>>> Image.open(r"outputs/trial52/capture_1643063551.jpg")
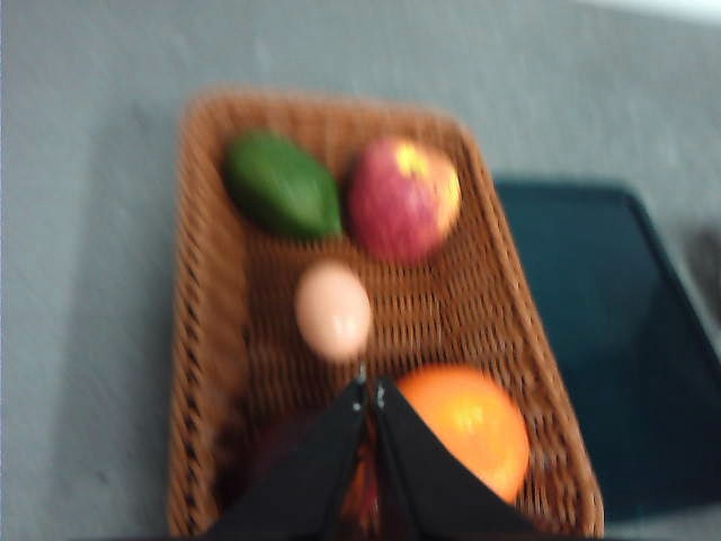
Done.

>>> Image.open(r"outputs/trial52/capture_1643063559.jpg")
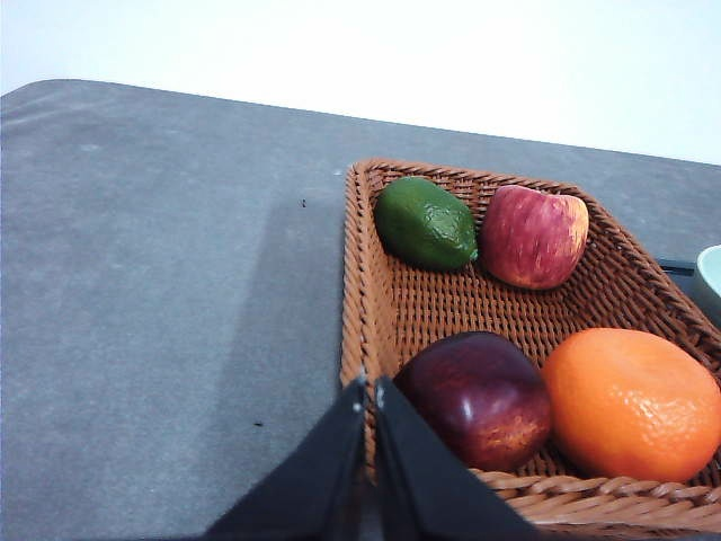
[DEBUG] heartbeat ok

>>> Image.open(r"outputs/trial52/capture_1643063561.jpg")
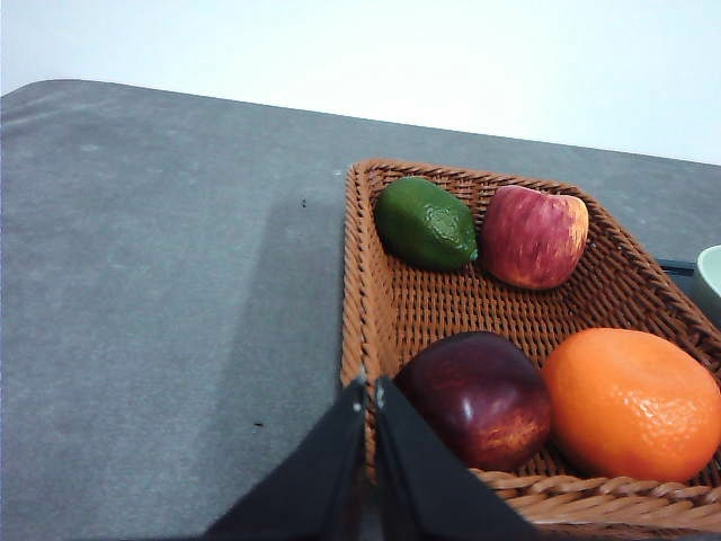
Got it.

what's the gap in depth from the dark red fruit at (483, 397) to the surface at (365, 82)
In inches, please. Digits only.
19.3

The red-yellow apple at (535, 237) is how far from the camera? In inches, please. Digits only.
13.2

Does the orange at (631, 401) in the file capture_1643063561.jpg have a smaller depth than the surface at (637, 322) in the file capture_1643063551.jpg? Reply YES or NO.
YES

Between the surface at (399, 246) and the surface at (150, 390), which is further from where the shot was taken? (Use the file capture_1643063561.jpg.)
surface at (399, 246)

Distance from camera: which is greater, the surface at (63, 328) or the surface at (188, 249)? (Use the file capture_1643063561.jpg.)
surface at (188, 249)

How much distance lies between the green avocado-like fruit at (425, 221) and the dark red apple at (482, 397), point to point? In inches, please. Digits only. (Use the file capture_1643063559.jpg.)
6.8

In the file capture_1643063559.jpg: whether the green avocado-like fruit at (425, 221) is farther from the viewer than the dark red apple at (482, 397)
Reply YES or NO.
YES

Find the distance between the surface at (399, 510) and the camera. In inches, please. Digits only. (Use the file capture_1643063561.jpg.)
3.2

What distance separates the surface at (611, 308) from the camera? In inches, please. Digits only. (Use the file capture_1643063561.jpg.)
13.1

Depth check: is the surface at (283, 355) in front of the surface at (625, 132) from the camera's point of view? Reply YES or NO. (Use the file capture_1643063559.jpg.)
YES

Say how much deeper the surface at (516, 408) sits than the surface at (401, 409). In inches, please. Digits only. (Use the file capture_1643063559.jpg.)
3.7

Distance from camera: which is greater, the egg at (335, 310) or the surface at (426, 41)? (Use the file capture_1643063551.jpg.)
surface at (426, 41)

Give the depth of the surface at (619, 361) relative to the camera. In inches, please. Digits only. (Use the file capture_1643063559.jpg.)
8.9

